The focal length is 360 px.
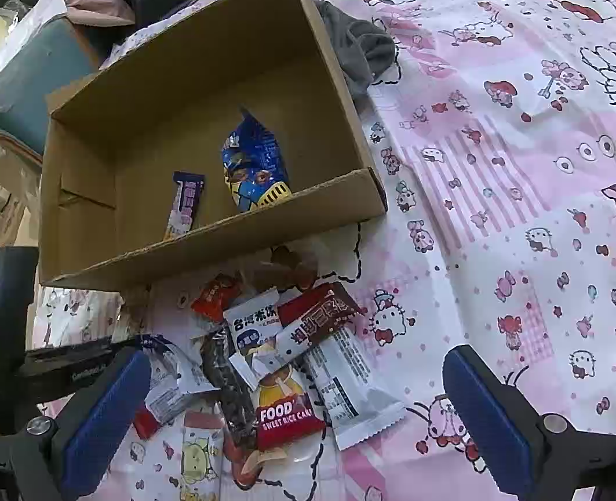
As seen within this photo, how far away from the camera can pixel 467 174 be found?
242mm

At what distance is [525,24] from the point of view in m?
0.267

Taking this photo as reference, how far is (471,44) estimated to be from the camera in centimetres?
28.7

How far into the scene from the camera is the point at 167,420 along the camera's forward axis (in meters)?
0.244

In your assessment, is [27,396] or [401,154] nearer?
[27,396]

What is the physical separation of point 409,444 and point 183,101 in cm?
36.0

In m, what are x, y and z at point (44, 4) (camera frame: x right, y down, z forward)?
(-0.767, -0.724, 0.637)

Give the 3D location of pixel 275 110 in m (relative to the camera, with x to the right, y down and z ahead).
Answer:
(-0.029, -0.129, 0.310)

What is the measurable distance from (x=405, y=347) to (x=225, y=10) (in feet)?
0.933

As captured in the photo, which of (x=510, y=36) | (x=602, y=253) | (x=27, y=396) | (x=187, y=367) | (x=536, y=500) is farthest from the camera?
(x=510, y=36)

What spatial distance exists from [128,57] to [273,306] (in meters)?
0.249

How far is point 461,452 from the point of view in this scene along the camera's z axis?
0.538 ft

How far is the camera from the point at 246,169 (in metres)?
0.260

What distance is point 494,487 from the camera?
0.480ft

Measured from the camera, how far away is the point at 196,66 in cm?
29.0

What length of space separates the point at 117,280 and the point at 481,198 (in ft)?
0.977

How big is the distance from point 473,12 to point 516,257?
30.1cm

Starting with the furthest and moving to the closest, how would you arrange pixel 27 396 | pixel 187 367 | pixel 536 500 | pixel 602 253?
pixel 187 367
pixel 602 253
pixel 27 396
pixel 536 500

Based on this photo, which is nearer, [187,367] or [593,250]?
[593,250]

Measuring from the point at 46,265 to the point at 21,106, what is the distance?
48.2 centimetres

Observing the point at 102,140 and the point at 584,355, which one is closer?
the point at 584,355

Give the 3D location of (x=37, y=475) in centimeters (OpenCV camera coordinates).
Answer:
(-5.3, 4.5, 4.5)

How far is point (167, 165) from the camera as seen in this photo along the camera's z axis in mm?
343
